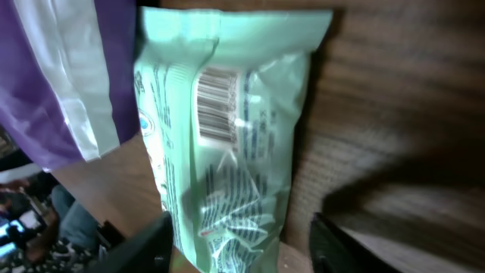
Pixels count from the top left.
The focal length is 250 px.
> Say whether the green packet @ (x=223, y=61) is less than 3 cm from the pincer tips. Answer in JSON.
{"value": false}
